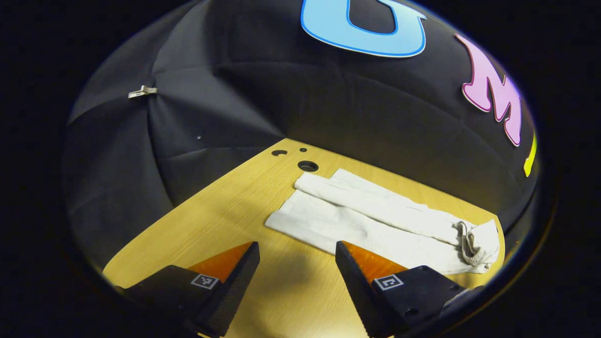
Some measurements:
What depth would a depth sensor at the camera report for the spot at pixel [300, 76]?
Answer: about 341 mm
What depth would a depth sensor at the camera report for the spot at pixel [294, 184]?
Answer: about 317 mm
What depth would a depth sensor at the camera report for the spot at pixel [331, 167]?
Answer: about 409 mm
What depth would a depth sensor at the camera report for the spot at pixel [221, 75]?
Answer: about 390 mm
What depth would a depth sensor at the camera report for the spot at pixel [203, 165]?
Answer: about 496 mm
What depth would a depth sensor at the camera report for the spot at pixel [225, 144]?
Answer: about 502 mm
